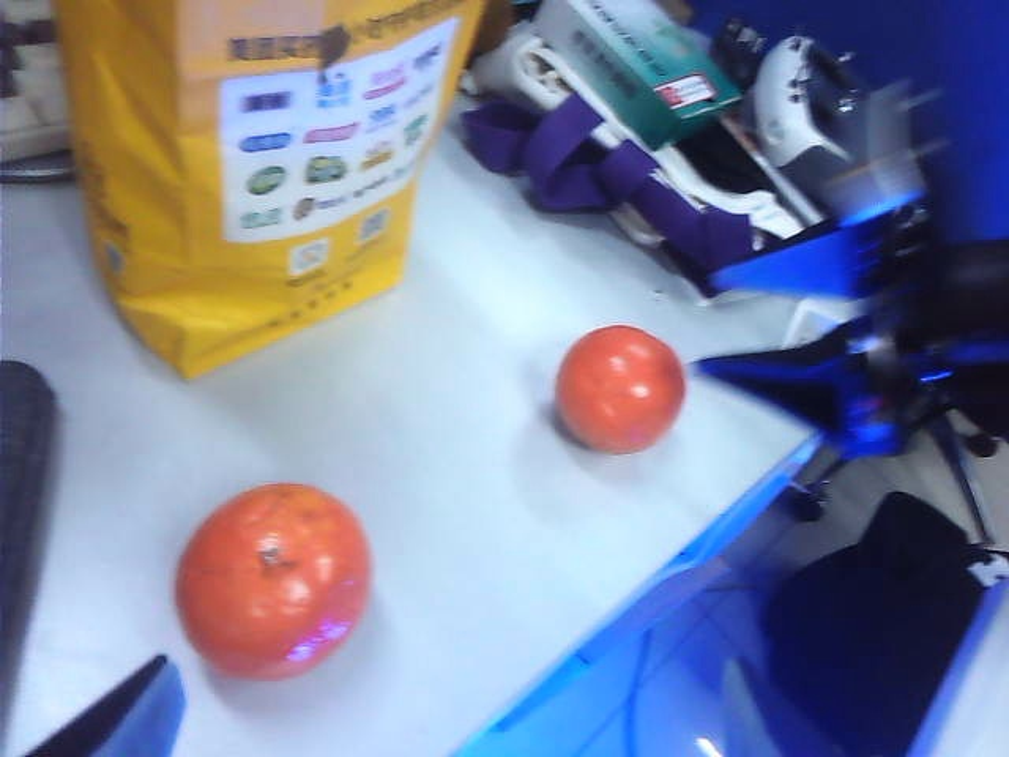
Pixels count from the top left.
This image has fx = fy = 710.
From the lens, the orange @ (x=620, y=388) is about 16 in away.
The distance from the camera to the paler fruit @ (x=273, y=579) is 11 in.
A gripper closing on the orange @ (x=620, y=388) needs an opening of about 3 in.
